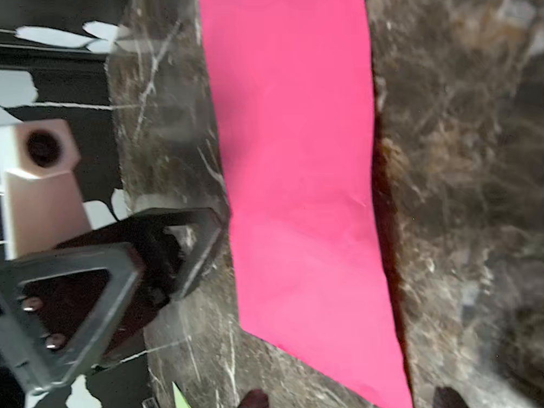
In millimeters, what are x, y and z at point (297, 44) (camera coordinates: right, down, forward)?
(12, -62, 151)

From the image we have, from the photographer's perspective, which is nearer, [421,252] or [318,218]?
[421,252]

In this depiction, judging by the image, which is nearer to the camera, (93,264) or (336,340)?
(336,340)

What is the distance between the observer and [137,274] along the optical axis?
18.8 centimetres

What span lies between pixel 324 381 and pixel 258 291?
69 millimetres

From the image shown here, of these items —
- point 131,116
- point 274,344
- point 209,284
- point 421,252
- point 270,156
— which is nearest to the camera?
point 421,252

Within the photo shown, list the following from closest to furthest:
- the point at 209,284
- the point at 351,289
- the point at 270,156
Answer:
the point at 351,289, the point at 270,156, the point at 209,284

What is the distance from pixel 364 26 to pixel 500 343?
0.097m

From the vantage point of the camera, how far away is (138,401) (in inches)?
30.41

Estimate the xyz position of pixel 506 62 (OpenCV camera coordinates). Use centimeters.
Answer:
(5.4, -3.1, 7.5)

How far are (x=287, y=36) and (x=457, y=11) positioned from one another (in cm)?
8.6

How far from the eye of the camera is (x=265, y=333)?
224 millimetres

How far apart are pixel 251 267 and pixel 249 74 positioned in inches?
4.12

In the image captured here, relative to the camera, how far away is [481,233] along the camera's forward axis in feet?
0.285

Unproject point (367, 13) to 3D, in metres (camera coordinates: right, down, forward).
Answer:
(0.031, -0.058, 0.113)

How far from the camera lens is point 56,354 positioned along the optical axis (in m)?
0.202

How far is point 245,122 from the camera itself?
0.686ft

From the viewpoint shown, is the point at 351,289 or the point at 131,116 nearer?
the point at 351,289

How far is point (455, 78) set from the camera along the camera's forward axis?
88mm

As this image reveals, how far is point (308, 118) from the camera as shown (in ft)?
0.497

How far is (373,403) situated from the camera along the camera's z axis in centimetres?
13.9

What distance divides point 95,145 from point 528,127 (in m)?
0.751

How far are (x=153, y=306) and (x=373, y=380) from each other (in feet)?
0.600
